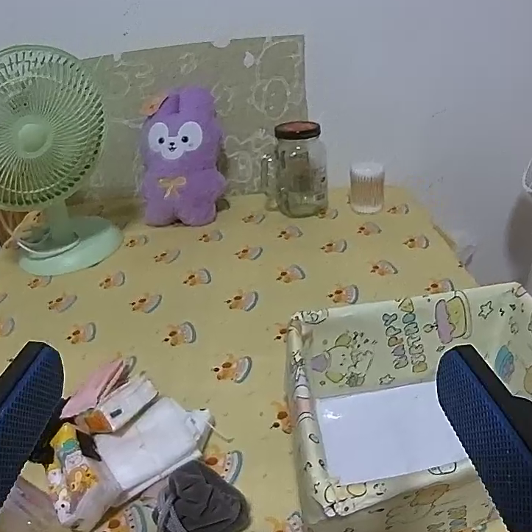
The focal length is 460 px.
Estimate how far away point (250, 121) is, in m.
0.782
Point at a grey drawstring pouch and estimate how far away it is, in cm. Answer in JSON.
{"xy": [201, 508], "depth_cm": 23.5}
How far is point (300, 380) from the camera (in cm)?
26.3
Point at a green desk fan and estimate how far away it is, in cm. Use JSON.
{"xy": [25, 122], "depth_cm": 49.1}
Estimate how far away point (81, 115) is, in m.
0.542
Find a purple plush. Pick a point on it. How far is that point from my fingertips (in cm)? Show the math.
Where the fingertips would meet: pixel (252, 344), depth: about 12.9 cm
Purple plush: pixel (180, 139), depth: about 70.6 cm
Ahead = object depth - fingertip depth = 70.6 - 12.9 = 57.7 cm
Right of the fingertips: about -10.8 cm
Down from the fingertips: about -16.3 cm
Total distance = sqrt(ahead^2 + right^2 + down^2) = sqrt(57.7^2 + (-10.8)^2 + (-16.3)^2) = 60.9 cm
